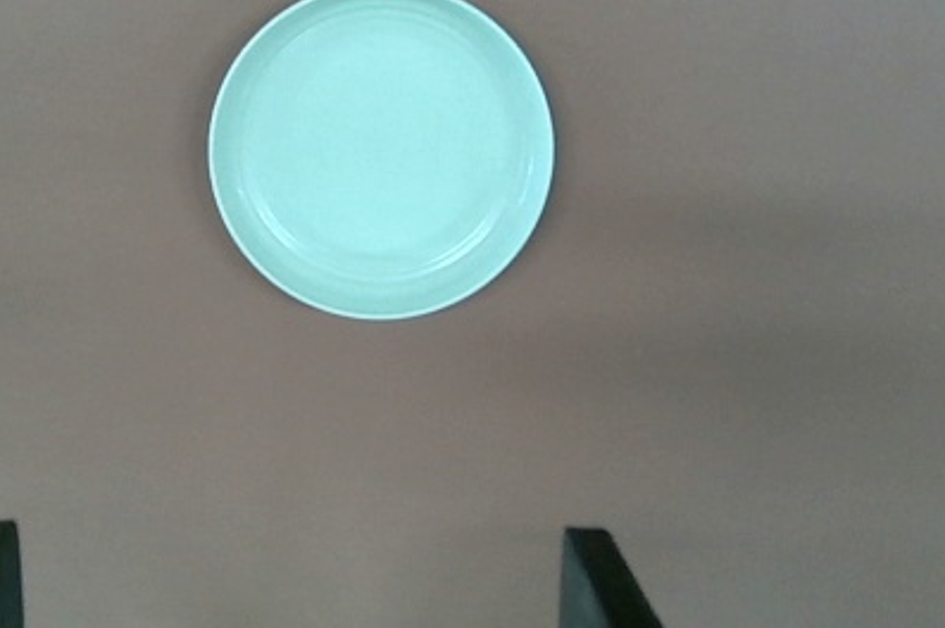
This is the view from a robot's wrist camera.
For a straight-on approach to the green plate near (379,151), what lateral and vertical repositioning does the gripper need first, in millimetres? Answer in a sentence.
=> 26 mm to the right and 51 mm up should do it.
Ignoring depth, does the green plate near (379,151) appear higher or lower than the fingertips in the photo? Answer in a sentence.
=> The green plate near (379,151) is higher in the photo.
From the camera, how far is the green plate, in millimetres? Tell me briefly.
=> It's roughly 551 mm from the lens.
